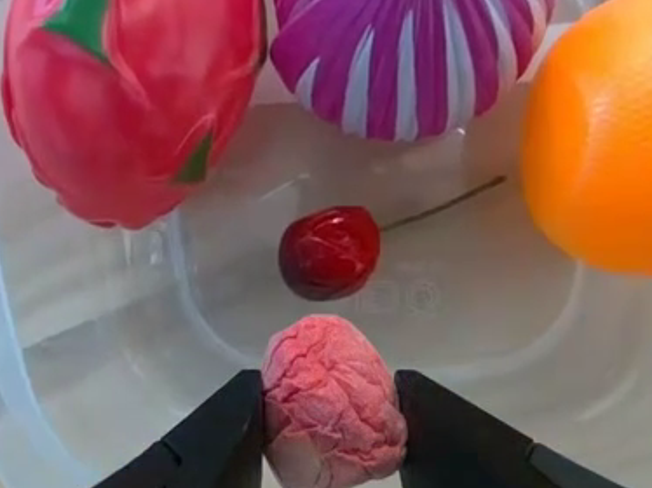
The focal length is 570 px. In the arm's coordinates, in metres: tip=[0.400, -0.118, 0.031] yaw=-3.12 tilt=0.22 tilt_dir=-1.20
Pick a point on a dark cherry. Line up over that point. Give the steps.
Dark cherry: at (332, 253)
Where the gripper would land: (339, 399)
Gap right in the image ≈ -0.001 m
Gap up in the image ≈ 0.027 m
Image right, in the arm's axes = (cos(yaw), sin(yaw)) = (cos(-3.12), sin(-3.12)) = (-1.000, -0.022)
Image up, in the arm's axes = (-sin(yaw), cos(yaw)) = (0.022, -1.000)
Move = gap right × image right + gap up × image up = -0.001 × (-1.000, -0.022) + 0.027 × (0.022, -1.000) = (0.002, -0.027) m
New position = tip + move = (0.400, -0.118) + (0.002, -0.027) = (0.402, -0.145) m
Length of the move = √(0.002² + (-0.027)²) = 0.027 m
Lined up before the move (within 0.02 m)? 0.027 ≥ 0.02, so no
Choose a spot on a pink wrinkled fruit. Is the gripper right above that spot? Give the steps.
Pink wrinkled fruit: at (332, 410)
Where the gripper would land: (339, 399)
Gap right in the image ≈ -0.002 m
Gap up in the image ≈ 0.004 m
Image right, in the arm's axes = (cos(yaw), sin(yaw)) = (cos(-3.12), sin(-3.12)) = (-1.000, -0.022)
Image up, in the arm's axes = (-sin(yaw), cos(yaw)) = (0.022, -1.000)
Move = gap right × image right + gap up × image up = -0.002 × (-1.000, -0.022) + 0.004 × (0.022, -1.000) = (0.002, -0.004) m
New position = tip + move = (0.400, -0.118) + (0.002, -0.004) = (0.402, -0.122) m
Length of the move = √(0.002² + (-0.004)²) = 0.004 m
Lined up (within 0.02 m)? 0.004 < 0.02, so yes
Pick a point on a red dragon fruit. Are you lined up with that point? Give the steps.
Red dragon fruit: at (129, 89)
Where the gripper would land: (339, 399)
Gap right in the image ≈ -0.035 m
Gap up in the image ≈ 0.056 m
Image right, in the arm's axes = (cos(yaw), sin(yaw)) = (cos(-3.12), sin(-3.12)) = (-1.000, -0.022)
Image up, in the arm's axes = (-sin(yaw), cos(yaw)) = (0.022, -1.000)
Move = gap right × image right + gap up × image up = -0.035 × (-1.000, -0.022) + 0.056 × (0.022, -1.000) = (0.036, -0.055) m
New position = tip + move = (0.400, -0.118) + (0.036, -0.055) = (0.436, -0.173) m
Length of the move = √(0.036² + (-0.055)²) = 0.066 m
Lined up (within 0.02 m)? 0.066 ≥ 0.02, so no
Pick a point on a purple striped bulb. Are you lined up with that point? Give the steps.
Purple striped bulb: at (410, 53)
Where the gripper would land: (339, 399)
Gap right in the image ≈ 0.011 m
Gap up in the image ≈ 0.061 m
Image right, in the arm's axes = (cos(yaw), sin(yaw)) = (cos(-3.12), sin(-3.12)) = (-1.000, -0.022)
Image up, in the arm's axes = (-sin(yaw), cos(yaw)) = (0.022, -1.000)
Move = gap right × image right + gap up × image up = 0.011 × (-1.000, -0.022) + 0.061 × (0.022, -1.000) = (-0.010, -0.061) m
New position = tip + move = (0.400, -0.118) + (-0.010, -0.061) = (0.390, -0.179) m
Length of the move = √((-0.010)² + (-0.061)²) = 0.062 m
Lined up (within 0.02 m)? 0.062 ≥ 0.02, so no
